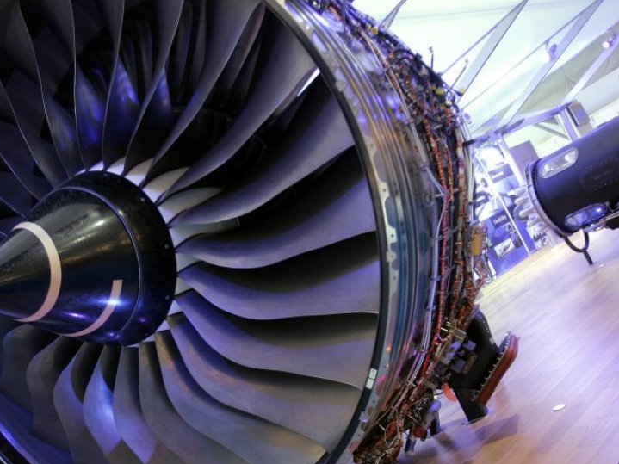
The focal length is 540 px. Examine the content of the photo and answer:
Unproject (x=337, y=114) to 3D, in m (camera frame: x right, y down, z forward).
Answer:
(0.07, -0.29, 1.35)

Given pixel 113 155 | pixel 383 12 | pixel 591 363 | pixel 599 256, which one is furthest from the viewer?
pixel 383 12

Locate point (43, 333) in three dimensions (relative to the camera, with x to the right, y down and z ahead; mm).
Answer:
(-1063, 406, 2171)

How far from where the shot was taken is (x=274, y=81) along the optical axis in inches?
55.2

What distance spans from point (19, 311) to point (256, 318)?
25.2 inches

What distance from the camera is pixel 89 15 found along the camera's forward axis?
1885 mm

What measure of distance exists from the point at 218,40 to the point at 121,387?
3.92ft

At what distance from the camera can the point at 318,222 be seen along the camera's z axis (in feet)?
4.66

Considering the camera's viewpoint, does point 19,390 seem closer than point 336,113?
No

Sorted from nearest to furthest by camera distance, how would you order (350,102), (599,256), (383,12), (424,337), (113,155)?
1. (350,102)
2. (424,337)
3. (113,155)
4. (599,256)
5. (383,12)

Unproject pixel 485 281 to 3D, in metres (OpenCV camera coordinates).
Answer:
(0.64, 0.18, 1.94)

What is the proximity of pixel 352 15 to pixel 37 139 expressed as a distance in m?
1.24

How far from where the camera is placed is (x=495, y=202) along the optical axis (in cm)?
1082

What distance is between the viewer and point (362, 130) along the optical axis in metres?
1.17

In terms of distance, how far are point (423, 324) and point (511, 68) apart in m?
12.7

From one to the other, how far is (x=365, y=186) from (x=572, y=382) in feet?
4.17

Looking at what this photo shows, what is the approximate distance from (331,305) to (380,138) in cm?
44

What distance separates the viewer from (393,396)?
1424 millimetres

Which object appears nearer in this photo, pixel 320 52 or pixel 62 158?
pixel 320 52

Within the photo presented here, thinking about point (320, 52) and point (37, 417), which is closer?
point (320, 52)

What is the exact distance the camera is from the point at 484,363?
200cm

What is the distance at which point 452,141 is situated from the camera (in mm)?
1724

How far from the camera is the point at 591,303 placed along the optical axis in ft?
10.7
